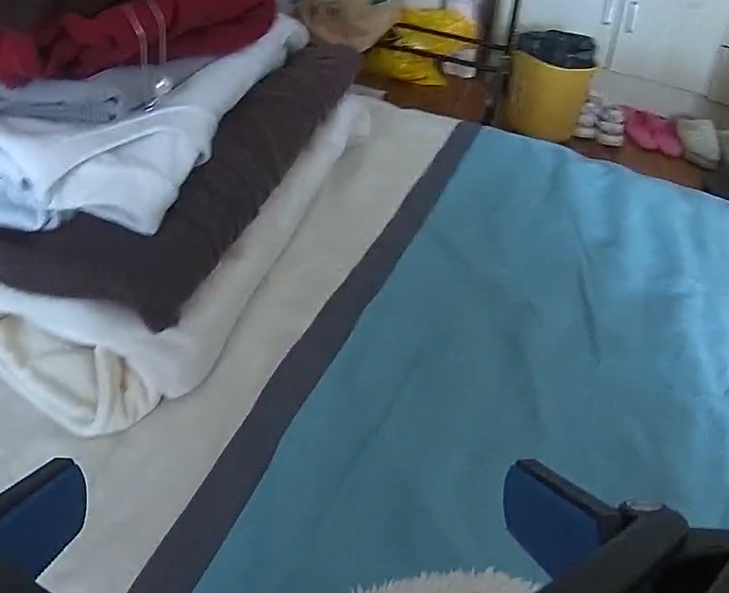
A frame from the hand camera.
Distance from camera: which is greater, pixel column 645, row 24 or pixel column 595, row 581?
The farther one is pixel column 645, row 24.
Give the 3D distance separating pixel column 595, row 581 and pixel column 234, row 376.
They're about 41.0 centimetres apart.
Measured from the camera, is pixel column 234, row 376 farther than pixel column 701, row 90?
No
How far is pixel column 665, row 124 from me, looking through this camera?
Roughly 185.8 centimetres from the viewpoint.
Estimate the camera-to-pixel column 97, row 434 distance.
Roughly 41.5 centimetres from the viewpoint.
